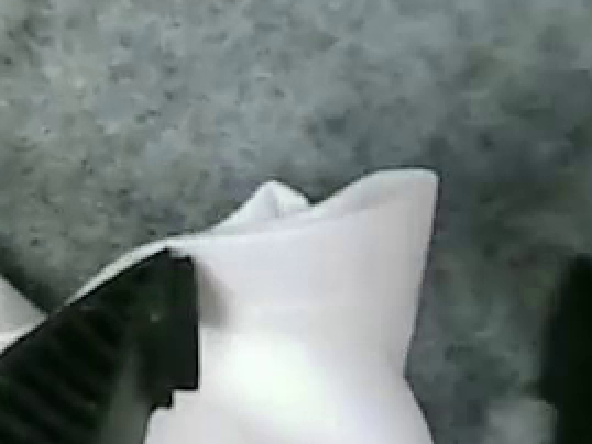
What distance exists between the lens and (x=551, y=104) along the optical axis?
11.3cm

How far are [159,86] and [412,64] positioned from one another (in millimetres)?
29

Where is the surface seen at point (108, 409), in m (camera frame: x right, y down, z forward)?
(-0.019, 0.019, 0.104)

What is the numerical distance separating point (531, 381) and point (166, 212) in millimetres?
55

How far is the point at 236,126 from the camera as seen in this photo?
0.118 metres

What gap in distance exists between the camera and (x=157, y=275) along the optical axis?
123 mm

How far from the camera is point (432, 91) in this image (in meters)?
0.114

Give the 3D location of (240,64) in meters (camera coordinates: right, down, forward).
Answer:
(-0.006, -0.018, 0.113)

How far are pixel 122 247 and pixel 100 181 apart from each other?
0.010 m

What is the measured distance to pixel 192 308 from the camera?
0.123m

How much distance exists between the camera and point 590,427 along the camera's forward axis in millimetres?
99

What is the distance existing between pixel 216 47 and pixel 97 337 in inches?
1.39

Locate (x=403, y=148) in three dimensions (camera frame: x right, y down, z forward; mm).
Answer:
(13, -9, 118)

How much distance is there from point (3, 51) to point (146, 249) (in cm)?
3.1

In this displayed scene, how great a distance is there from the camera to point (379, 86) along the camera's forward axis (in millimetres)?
114

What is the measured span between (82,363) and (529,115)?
5.7cm

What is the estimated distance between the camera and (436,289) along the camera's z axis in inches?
5.14

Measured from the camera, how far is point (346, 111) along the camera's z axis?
0.116 meters
